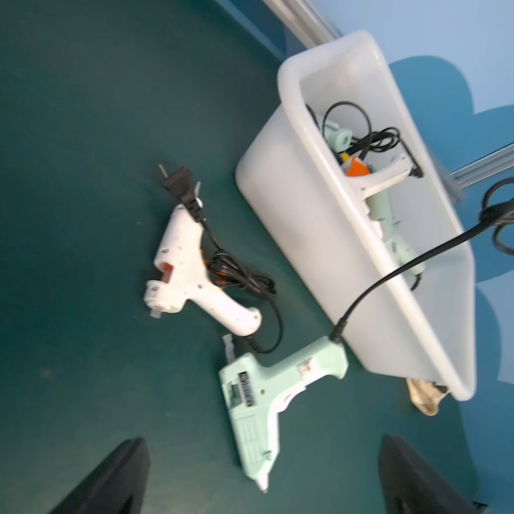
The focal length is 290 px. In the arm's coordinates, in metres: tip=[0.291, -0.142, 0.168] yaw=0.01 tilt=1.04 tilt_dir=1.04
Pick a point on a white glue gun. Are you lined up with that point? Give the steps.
White glue gun: at (185, 284)
Spot straight below the gripper: (122, 416)
Gap right in the image ≈ 0.027 m
Gap up in the image ≈ 0.092 m
Image right, in the arm's axes = (cos(yaw), sin(yaw)) = (cos(0.01), sin(0.01)) = (1.000, 0.010)
Image up, in the arm's axes = (-sin(yaw), cos(yaw)) = (-0.010, 1.000)
Move = gap right × image right + gap up × image up = 0.027 × (1.000, 0.010) + 0.092 × (-0.010, 1.000) = (0.026, 0.092) m
Goal = tip + move = (0.291, -0.142) + (0.026, 0.092) = (0.317, -0.050) m
Distance to move = √(0.026² + 0.092²) = 0.096 m
Lined up (within 0.02 m)? 0.096 ≥ 0.02, so no
